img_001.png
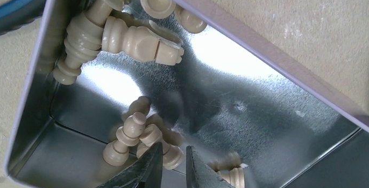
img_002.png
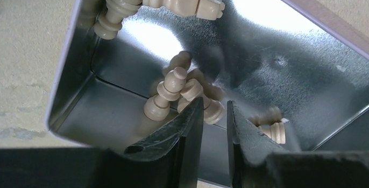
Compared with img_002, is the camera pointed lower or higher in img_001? higher
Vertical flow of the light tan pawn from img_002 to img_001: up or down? down
